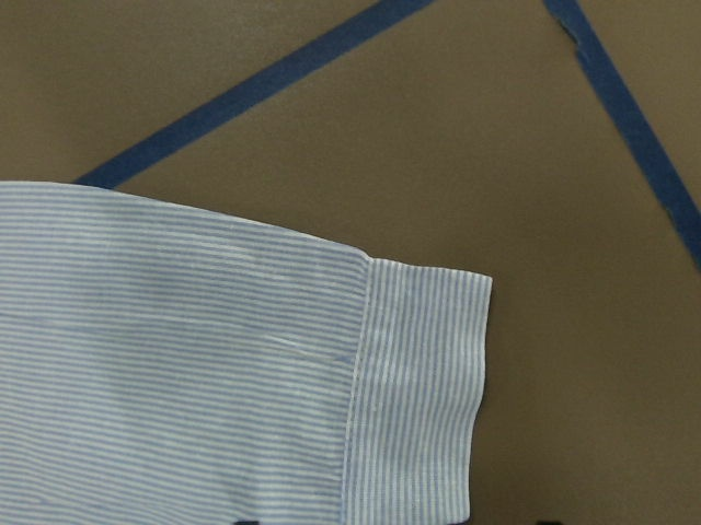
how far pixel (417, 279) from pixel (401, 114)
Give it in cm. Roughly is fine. 6 centimeters
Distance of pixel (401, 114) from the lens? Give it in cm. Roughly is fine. 18 centimeters
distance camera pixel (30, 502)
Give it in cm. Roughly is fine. 18 centimeters
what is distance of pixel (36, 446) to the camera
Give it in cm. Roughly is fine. 18 centimeters
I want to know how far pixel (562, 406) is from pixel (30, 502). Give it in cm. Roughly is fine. 19 centimeters
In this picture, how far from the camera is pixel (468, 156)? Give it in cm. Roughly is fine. 18 centimeters
